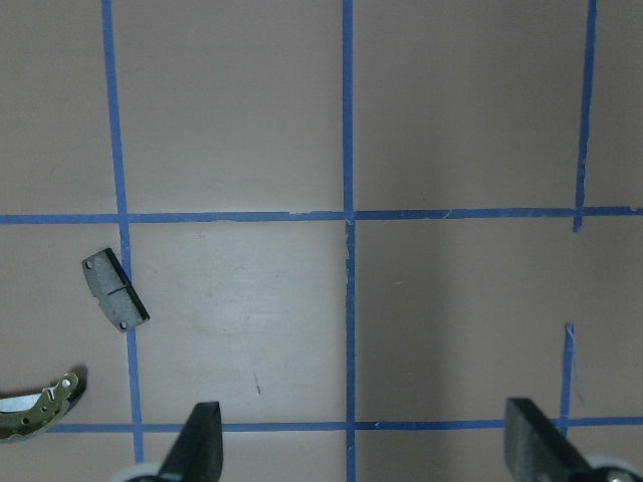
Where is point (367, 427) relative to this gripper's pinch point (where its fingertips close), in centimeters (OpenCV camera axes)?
(3.6, 15.2, 36.8)

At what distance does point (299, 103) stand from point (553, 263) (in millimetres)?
318

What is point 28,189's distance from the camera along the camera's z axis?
49.1 cm

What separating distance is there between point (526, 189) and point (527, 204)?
16 mm

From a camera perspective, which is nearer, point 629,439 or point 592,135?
point 592,135

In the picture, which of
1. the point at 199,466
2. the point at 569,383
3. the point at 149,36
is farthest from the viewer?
the point at 569,383

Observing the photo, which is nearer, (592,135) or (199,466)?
(199,466)

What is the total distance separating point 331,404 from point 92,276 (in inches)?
11.59

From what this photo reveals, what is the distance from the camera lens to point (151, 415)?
526 mm

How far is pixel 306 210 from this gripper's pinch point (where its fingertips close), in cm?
34.7

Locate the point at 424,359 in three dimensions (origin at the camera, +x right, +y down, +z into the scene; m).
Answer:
(0.111, 0.130, 0.517)

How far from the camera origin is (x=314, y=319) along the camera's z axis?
1.675 ft

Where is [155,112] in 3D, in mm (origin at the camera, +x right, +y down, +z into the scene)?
(-174, -134, 480)

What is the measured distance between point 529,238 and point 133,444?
49.8cm

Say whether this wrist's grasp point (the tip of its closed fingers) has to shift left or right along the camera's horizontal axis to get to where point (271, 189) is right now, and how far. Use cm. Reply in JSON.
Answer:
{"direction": "left", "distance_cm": 6.8}

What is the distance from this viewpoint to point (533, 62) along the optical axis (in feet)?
1.55

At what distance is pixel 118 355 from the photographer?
20.33 inches

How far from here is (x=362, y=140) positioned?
1.586 feet

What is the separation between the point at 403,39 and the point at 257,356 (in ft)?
1.21

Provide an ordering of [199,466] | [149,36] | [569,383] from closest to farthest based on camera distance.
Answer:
[199,466] < [149,36] < [569,383]

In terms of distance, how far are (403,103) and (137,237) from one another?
1.028 ft

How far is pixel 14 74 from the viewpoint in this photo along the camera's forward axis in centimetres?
47.4

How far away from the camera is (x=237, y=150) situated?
485 millimetres

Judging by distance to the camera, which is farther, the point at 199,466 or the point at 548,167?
the point at 548,167

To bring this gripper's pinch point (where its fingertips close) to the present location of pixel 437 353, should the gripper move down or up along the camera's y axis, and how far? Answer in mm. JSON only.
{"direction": "down", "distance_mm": 65}

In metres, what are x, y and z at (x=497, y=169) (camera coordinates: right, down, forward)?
(0.182, -0.077, 0.487)

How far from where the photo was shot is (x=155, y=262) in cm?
50.2
